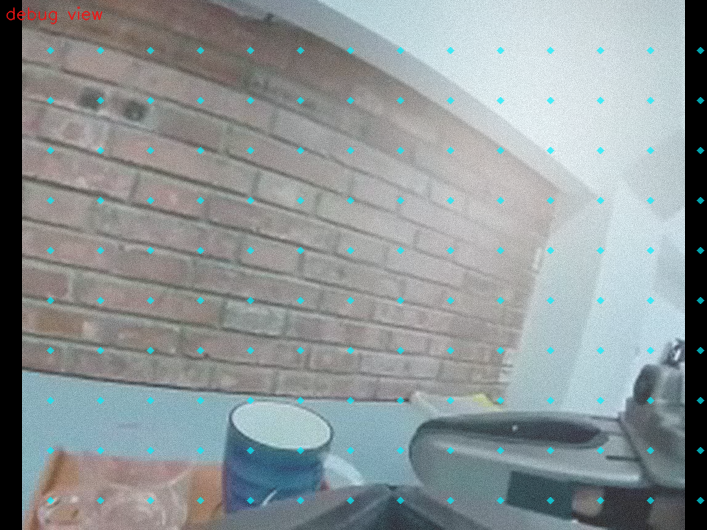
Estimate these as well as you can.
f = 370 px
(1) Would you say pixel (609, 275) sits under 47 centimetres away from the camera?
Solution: No.
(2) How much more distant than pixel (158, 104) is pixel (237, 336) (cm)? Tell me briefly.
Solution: About 9.4 centimetres.
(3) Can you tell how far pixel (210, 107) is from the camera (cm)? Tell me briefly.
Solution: 59.3 centimetres or so.
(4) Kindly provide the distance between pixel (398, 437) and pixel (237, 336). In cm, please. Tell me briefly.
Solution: Around 34.4 centimetres, point to point.
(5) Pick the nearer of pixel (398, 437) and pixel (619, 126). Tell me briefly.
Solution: It looks like pixel (398, 437) is nearer.
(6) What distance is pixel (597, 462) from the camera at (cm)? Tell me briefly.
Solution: It's roughly 12.0 centimetres from the lens.
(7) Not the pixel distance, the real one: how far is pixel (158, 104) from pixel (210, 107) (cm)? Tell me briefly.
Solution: Around 8.4 centimetres, point to point.
